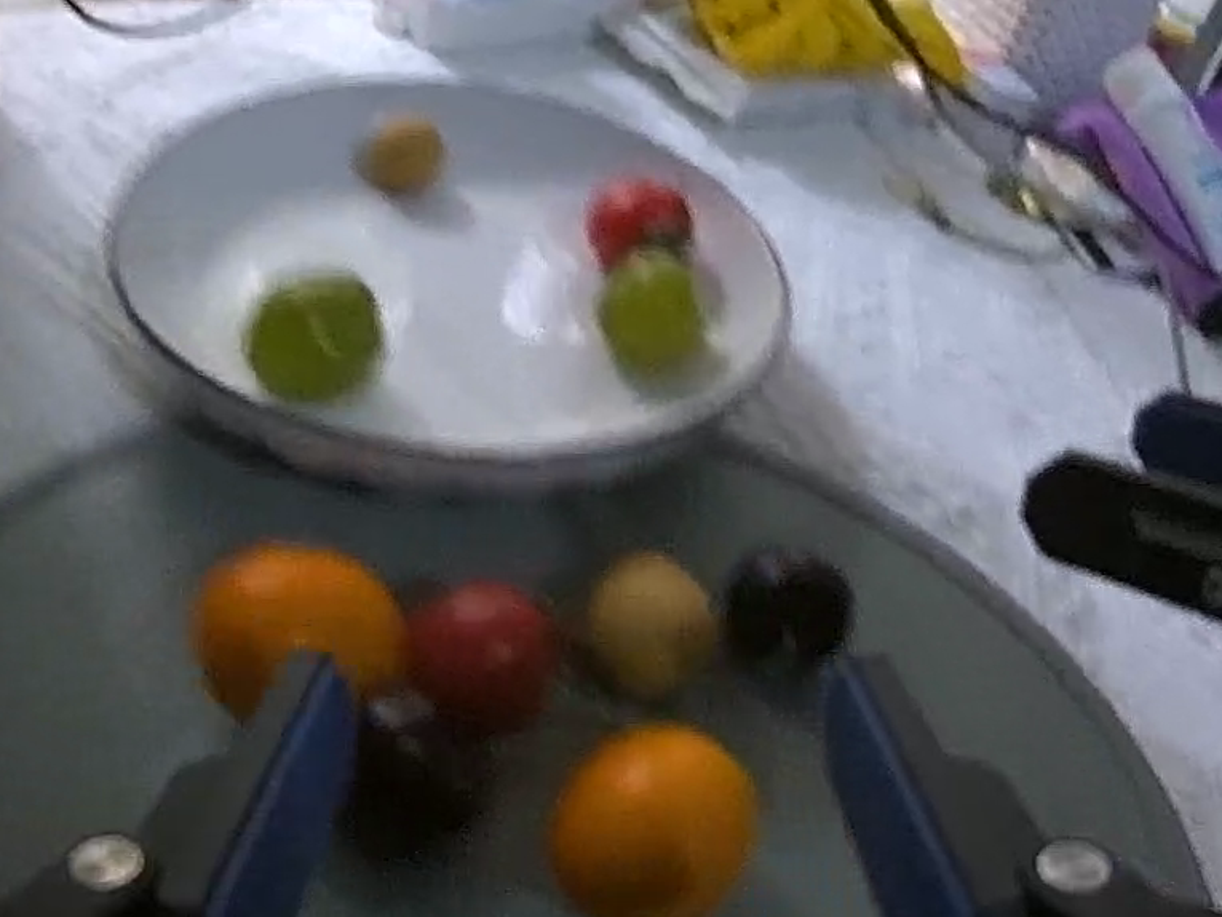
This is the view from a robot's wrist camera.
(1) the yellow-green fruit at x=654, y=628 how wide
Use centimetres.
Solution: 2.6 cm.
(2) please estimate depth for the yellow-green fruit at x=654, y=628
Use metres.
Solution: 0.180 m.
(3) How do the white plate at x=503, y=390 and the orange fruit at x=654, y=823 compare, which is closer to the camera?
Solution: The orange fruit.
